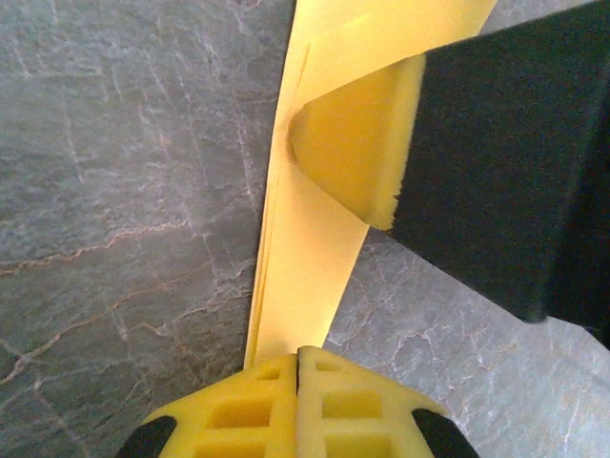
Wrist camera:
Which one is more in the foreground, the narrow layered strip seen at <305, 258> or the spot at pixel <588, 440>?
The narrow layered strip seen at <305, 258>
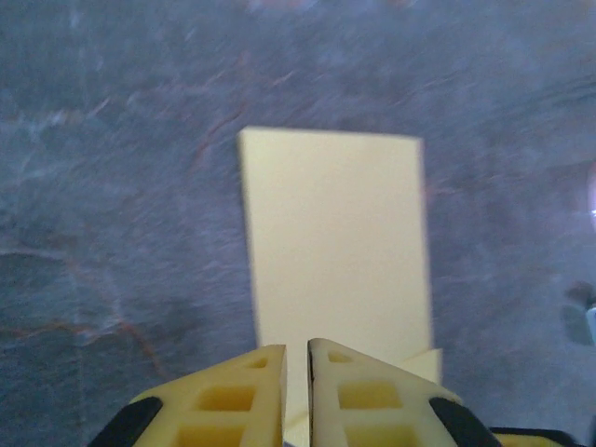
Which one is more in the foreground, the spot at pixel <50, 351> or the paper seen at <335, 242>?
The spot at pixel <50, 351>
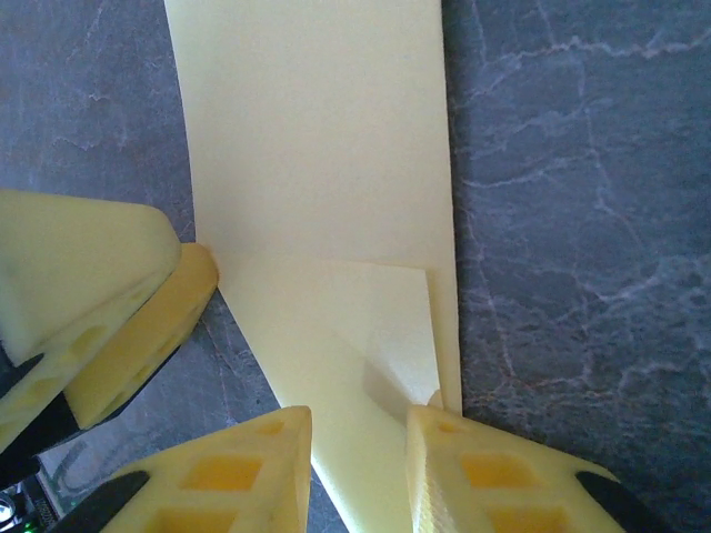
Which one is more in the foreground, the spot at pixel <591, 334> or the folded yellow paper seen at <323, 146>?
The spot at pixel <591, 334>
